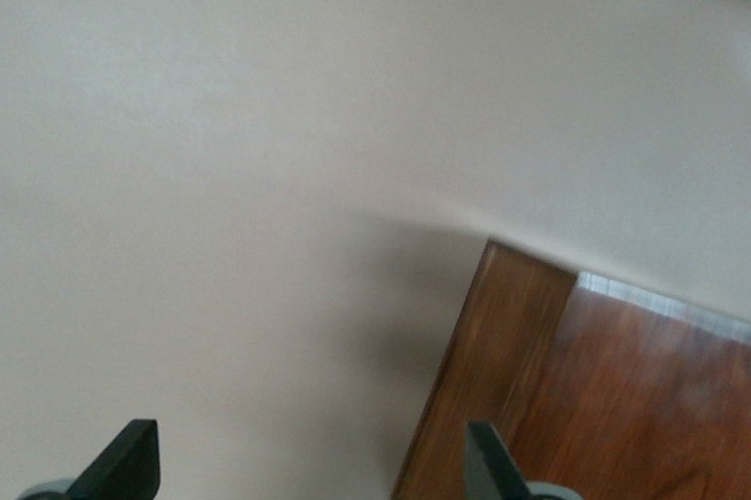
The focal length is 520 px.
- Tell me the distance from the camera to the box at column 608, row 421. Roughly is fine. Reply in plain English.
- 40cm or so.
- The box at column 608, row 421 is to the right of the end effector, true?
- Yes
